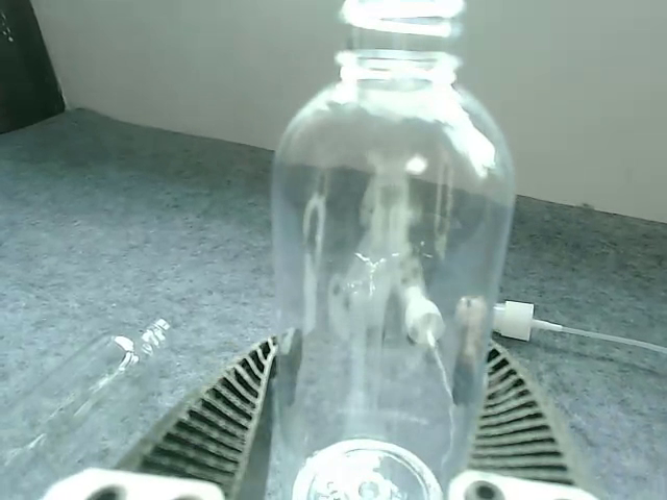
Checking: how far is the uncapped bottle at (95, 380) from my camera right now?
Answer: roughly 275 mm
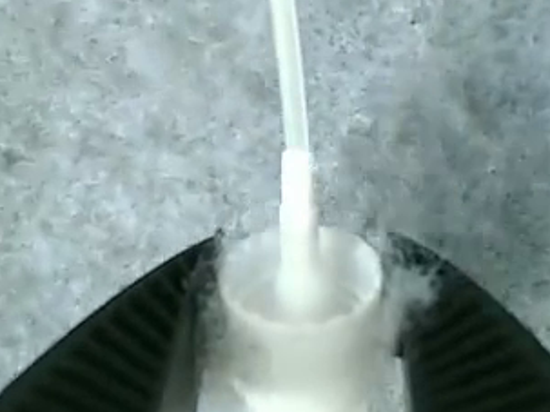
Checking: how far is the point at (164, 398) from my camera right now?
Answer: roughly 100 mm
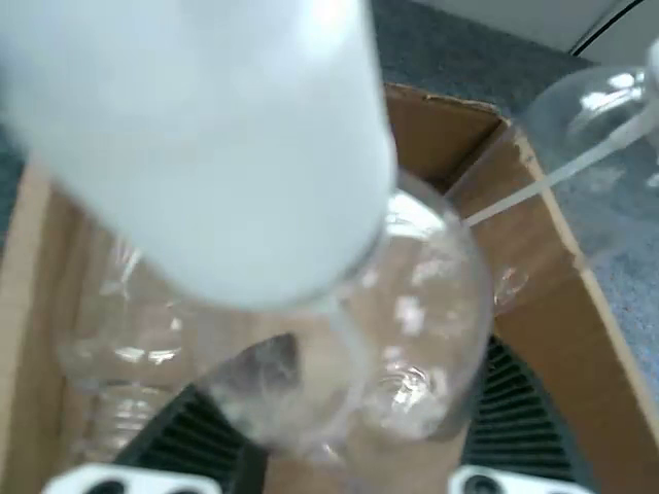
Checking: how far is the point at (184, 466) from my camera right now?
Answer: roughly 80 mm
